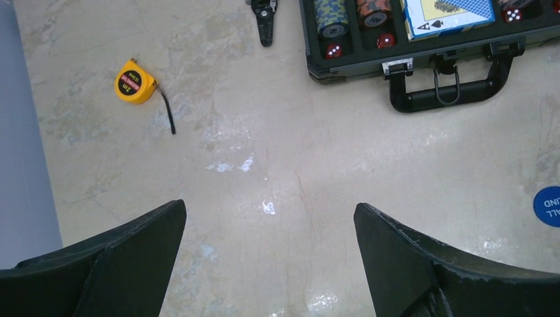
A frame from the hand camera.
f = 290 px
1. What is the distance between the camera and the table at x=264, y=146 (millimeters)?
408 millimeters.
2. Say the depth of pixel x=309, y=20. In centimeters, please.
36 centimeters.
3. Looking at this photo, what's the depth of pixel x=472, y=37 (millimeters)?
324 millimeters.
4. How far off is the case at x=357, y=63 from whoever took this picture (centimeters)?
34 centimeters.
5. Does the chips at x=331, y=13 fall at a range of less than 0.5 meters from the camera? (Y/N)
Y.
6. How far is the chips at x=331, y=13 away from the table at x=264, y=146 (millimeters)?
190 millimeters.
